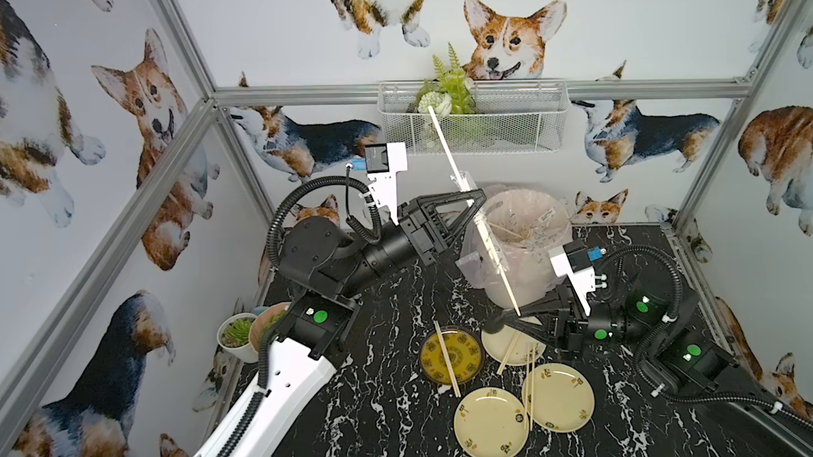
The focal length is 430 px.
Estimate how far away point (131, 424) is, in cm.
70.4
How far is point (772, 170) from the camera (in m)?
0.928
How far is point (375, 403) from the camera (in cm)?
91.2
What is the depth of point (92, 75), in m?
0.651
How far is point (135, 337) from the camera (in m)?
0.712
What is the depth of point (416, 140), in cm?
90.5
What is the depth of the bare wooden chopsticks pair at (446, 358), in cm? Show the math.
Physical span ≈ 19.6 cm
Opposite edges: (434, 319), (459, 398)
Span in pixels = sqrt((459 - 434)^2 + (398 - 319)^2) = 83 px
Distance = focal length * physical span / span in pixels = 430 * 19.6 / 83 = 101.5 cm
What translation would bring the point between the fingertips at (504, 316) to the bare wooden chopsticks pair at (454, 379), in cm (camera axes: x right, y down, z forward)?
-7.7, 17.6, 33.7
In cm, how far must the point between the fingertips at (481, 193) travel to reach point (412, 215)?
9.7
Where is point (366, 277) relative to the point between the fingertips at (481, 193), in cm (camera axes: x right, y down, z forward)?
-13.4, 10.0, -1.4
